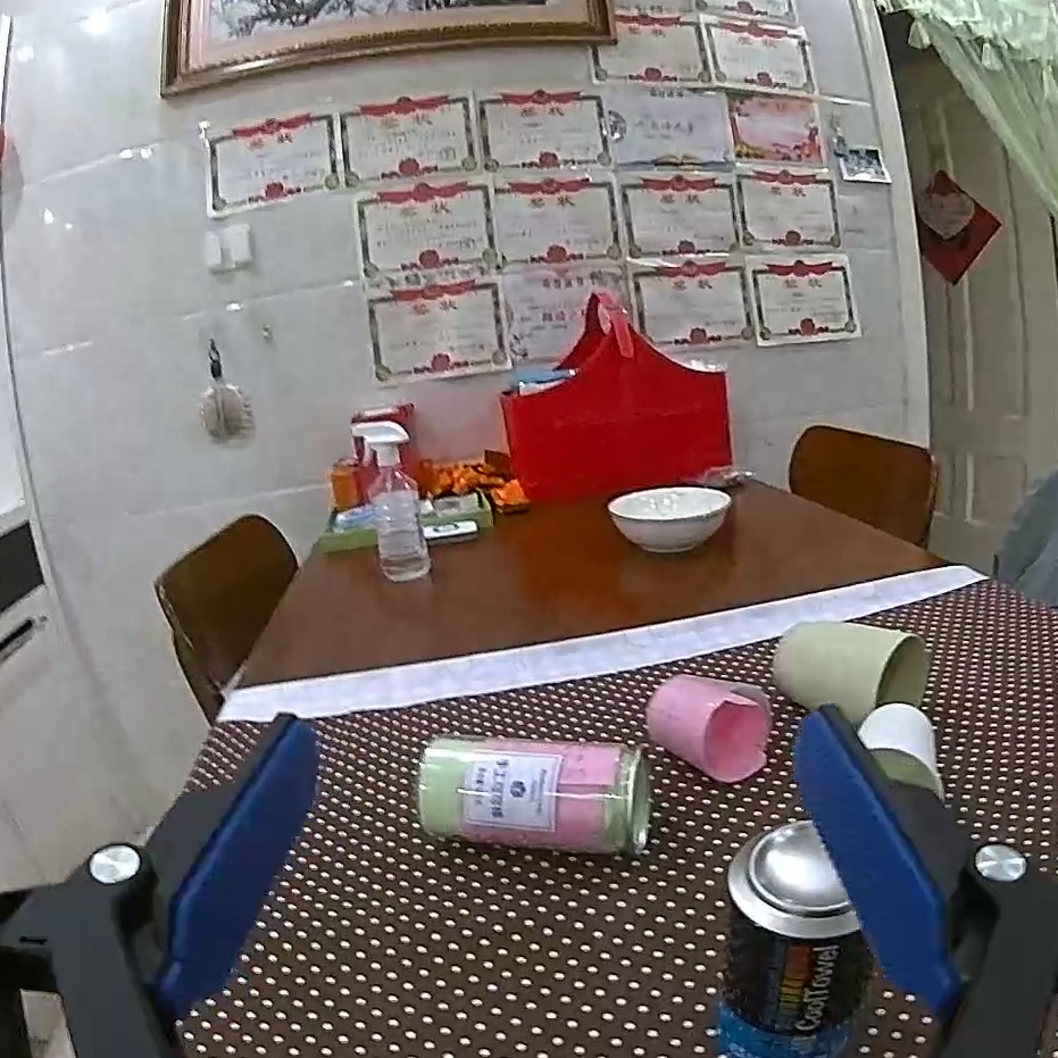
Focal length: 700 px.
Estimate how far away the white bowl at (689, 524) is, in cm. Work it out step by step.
Actual span ≈ 14.7 cm
Edge pixels: (617, 525), (726, 514)
Apparent span = √((726 − 617)² + (525 − 514)²) = 110 px
Distance = focal length × actual span / apparent span = 700 × 14.7 / 110 = 93.5 cm
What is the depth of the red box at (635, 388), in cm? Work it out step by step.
Actual span ≈ 41.6 cm
Edge pixels: (503, 411), (723, 374)
Apparent span = √((723 − 503)² + (411 − 374)²) = 223 px
Distance = focal length × actual span / apparent span = 700 × 41.6 / 223 = 130.6 cm
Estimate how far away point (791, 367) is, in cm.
150.5
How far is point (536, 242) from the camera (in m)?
1.339
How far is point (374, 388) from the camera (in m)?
1.351
